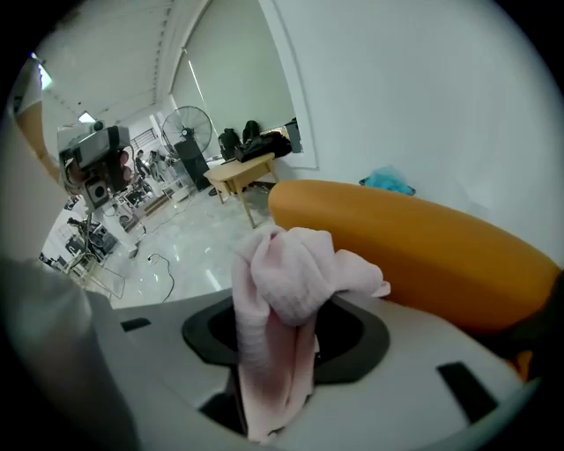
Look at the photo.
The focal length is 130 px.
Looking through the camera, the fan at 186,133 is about 148.0cm away.
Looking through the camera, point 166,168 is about 207.7cm away.
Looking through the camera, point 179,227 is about 147.1cm away.
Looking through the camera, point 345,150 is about 73.1cm away.
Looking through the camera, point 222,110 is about 137.6cm away.
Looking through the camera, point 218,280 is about 81.8cm away.
